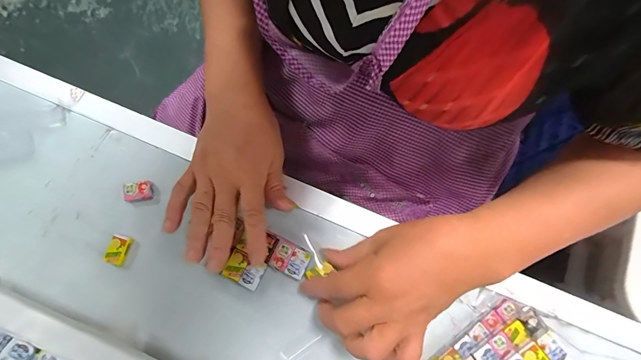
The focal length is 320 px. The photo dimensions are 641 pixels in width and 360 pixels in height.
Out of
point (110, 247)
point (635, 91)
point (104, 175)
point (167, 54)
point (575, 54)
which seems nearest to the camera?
point (575, 54)

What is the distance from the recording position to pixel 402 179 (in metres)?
0.33

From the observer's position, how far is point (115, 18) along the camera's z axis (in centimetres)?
117.1

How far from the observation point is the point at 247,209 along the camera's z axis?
272 mm

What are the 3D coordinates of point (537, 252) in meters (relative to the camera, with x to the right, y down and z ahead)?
(0.167, 0.057, 0.255)

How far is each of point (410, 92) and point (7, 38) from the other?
5.134 ft

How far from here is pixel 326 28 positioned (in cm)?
22.6

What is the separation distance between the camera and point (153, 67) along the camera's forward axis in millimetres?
1131

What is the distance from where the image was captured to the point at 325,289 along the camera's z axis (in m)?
0.26

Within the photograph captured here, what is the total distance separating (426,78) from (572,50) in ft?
0.24

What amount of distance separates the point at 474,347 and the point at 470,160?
168 mm

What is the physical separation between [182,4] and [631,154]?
1.32 metres

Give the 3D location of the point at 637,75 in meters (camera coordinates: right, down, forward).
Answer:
(0.179, -0.059, 0.190)

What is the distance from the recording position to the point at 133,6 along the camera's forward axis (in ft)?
3.99

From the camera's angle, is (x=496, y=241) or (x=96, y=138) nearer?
(x=496, y=241)

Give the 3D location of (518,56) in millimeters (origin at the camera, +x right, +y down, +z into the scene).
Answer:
(108, -67, 182)

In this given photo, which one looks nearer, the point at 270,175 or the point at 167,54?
the point at 270,175

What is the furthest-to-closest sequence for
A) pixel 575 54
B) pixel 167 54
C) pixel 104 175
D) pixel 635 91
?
pixel 167 54 > pixel 104 175 > pixel 635 91 > pixel 575 54

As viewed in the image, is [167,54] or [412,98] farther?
[167,54]

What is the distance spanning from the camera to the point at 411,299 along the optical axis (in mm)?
233

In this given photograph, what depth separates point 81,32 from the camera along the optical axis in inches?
46.31

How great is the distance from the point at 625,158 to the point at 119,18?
1.46m

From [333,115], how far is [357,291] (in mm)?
168
